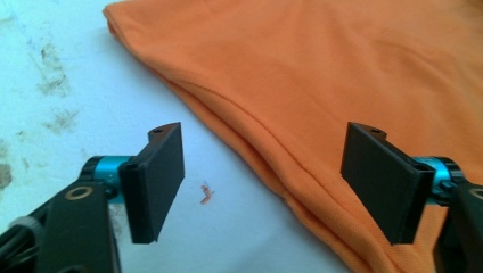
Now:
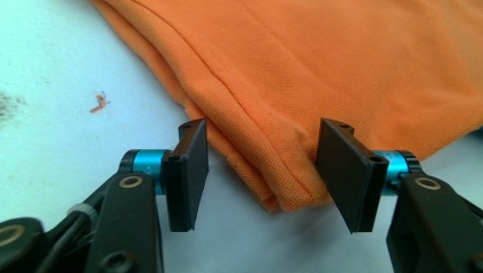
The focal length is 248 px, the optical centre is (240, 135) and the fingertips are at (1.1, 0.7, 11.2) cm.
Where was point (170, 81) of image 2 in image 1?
[266, 173]
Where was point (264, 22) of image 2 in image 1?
[326, 107]
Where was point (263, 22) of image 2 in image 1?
[325, 107]
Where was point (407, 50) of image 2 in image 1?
[441, 128]
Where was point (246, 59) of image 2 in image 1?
[320, 146]
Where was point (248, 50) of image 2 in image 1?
[320, 136]
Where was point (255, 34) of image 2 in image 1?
[322, 120]
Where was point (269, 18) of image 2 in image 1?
[328, 103]
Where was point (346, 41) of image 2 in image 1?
[395, 123]
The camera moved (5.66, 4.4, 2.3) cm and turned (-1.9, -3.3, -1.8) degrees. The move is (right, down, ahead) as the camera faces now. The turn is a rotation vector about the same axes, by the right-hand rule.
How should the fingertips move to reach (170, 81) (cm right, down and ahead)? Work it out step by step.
In image 1: (266, 173)
Lens distortion: small
With the camera's turn undone = (266, 173) rotated by (1.9, 3.3, 1.8) degrees = (279, 166)
Shift in x = 279 - 170 = 109 px
Pixels from centre = 279 - 240 = 39 px
Depth = (focal length * move right - pixels from centre * move ahead) / shift = (248 * 5.66 - 39 * 2.3) / 109 = (1403.68 - 89.7) / 109 = 1313.98 / 109 = 12.1 cm
Right of the camera = (x - centre x) * depth / focal length = (170 - 240) * 12.1 / 248 = -3.4 cm
Down from the camera = (y - centre y) * depth / focal length = (81 - 135) * 12.1 / 248 = -2.6 cm
From the fingertips = (right, down, depth) - fingertips = (-3.4, -2.6, 12.1) - (1.1, 0.7, 11.2) = (-4.5, -3.3, 0.9) cm
Would the fingertips close on that exact spot? no
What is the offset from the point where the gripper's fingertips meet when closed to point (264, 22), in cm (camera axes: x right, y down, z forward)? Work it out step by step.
In image 1: (326, 107)
Lens distortion: small
With the camera's turn undone = (326, 107) rotated by (1.9, 3.3, 1.8) degrees = (344, 101)
Shift in x = 344 - 264 = 80 px
Pixels from centre = 344 - 240 = 104 px
Depth = (focal length * move right - pixels from centre * move ahead) / shift = (248 * 5.66 - 104 * 2.3) / 80 = (1403.68 - 239.2) / 80 = 1164.48 / 80 = 14.6 cm
Right of the camera = (x - centre x) * depth / focal length = (264 - 240) * 14.6 / 248 = 1.4 cm
Down from the camera = (y - centre y) * depth / focal length = (22 - 135) * 14.6 / 248 = -6.7 cm
From the fingertips = (right, down, depth) - fingertips = (1.4, -6.7, 14.6) - (1.1, 0.7, 11.2) = (0.3, -7.4, 3.4) cm
Would the fingertips close on that exact spot? no
